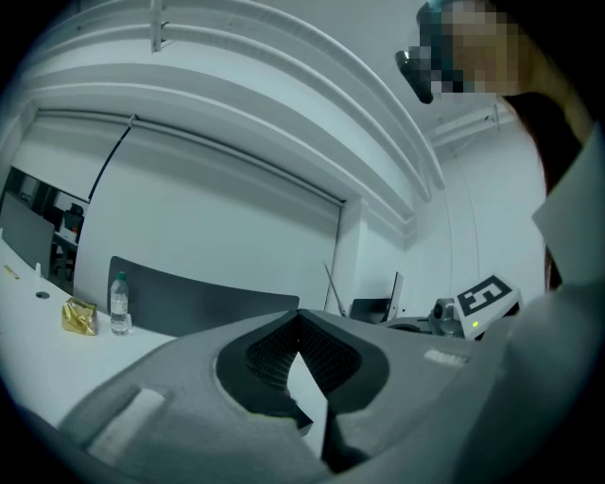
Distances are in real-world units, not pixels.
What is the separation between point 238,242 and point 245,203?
245 mm

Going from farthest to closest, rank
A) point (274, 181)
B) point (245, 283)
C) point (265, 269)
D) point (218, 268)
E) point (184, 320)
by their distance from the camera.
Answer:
point (274, 181) → point (265, 269) → point (245, 283) → point (218, 268) → point (184, 320)

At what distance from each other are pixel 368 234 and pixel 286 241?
2.352ft

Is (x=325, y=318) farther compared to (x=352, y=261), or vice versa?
(x=352, y=261)

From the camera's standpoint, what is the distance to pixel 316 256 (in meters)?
1.072

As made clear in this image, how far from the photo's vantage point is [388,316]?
2.360 feet

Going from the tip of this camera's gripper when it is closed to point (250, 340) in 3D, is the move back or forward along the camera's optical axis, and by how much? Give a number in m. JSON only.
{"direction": "back", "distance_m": 0.047}

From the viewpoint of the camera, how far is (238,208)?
81.7 centimetres

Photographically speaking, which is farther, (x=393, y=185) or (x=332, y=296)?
(x=393, y=185)

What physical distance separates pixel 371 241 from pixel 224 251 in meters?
1.144

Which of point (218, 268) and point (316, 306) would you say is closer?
point (218, 268)

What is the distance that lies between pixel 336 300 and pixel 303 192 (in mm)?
869

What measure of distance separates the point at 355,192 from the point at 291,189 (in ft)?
1.721

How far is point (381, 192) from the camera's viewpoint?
52.04 inches

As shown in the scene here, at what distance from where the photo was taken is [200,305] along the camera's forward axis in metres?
0.449

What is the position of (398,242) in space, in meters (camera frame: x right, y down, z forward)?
(1.159, 0.022, 1.503)

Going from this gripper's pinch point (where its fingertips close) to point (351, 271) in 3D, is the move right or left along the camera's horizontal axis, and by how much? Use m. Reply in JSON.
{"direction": "right", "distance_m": 0.361}

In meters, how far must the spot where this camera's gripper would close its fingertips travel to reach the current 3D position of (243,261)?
0.781

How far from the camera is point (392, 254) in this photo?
1398 millimetres

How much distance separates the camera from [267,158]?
88.3cm

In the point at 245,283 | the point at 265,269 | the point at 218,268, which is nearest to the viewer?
the point at 218,268

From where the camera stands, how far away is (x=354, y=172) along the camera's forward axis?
112.8cm

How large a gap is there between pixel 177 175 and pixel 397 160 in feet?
4.930

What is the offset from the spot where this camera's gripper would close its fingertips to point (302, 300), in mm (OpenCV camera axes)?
(0, 375, 868)

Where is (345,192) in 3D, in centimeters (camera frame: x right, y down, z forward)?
(37.0, -40.2, 112.1)

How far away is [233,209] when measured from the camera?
0.799 metres

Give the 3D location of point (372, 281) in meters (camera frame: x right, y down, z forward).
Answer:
(0.645, 0.364, 1.172)
